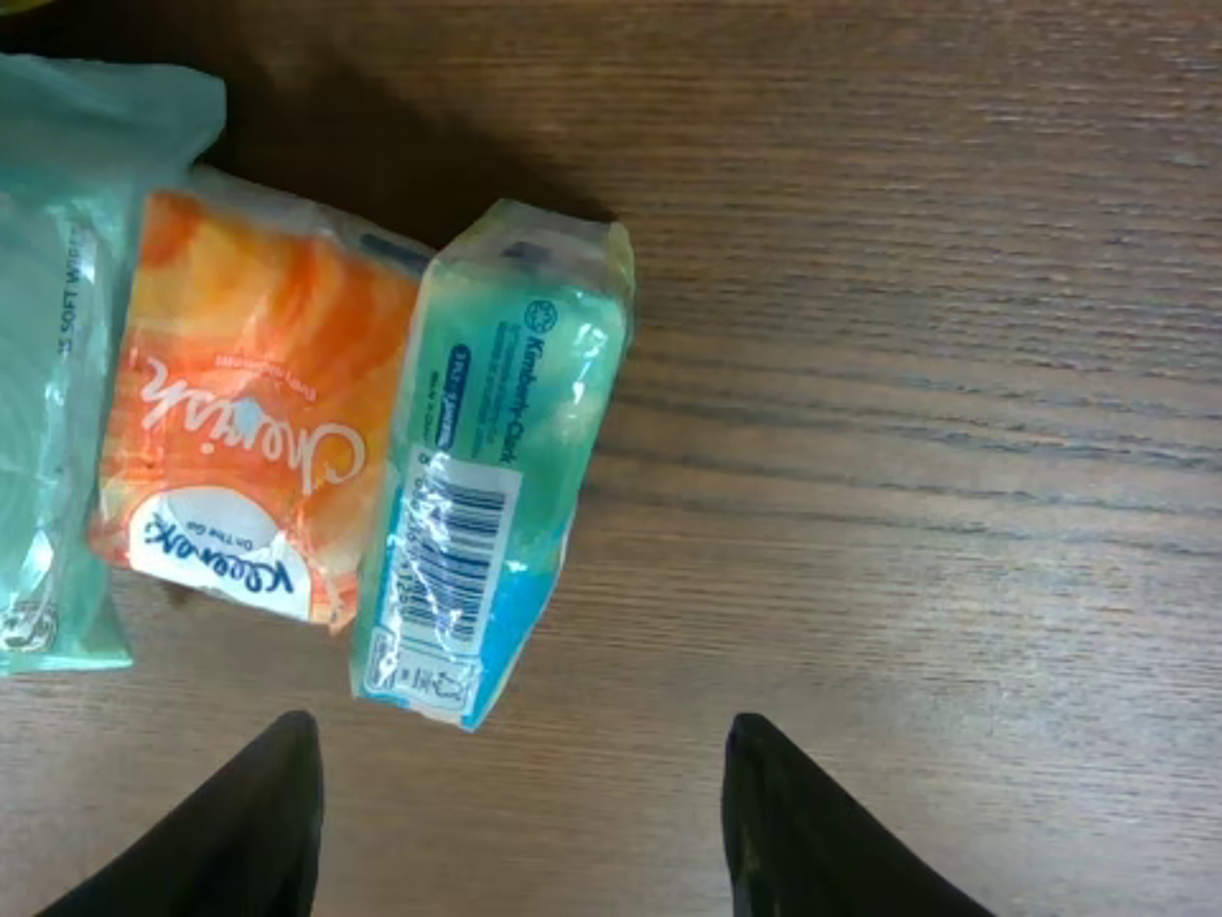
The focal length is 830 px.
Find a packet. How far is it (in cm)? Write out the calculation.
Pixel: (523, 327)
Endpoints: (393, 434), (579, 487)
Span in the image = √((579 - 393)² + (487 - 434)²) = 193 px
Physical span ≈ 2.6 cm
Depth = focal length · physical span / span in the image = 830 · 2.6 / 193 = 11.2 cm
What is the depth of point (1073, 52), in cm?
13.0
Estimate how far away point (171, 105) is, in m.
0.136
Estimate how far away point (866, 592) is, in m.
0.178
